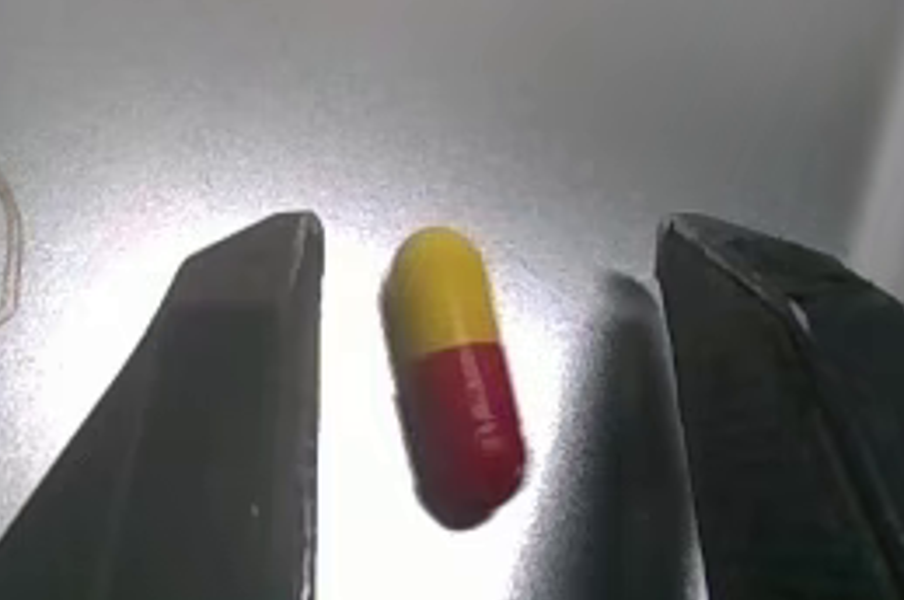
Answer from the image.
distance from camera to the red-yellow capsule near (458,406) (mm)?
97 mm

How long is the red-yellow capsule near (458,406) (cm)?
2.1 cm

